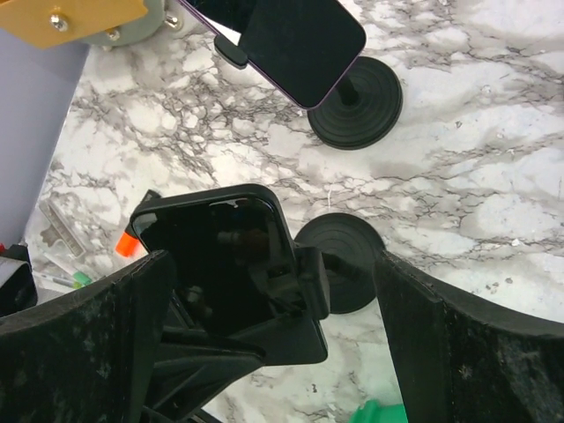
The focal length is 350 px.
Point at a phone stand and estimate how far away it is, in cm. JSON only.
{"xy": [359, 112], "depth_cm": 39.2}
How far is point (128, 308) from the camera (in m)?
0.106
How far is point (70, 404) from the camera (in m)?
0.078
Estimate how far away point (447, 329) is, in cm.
8.1
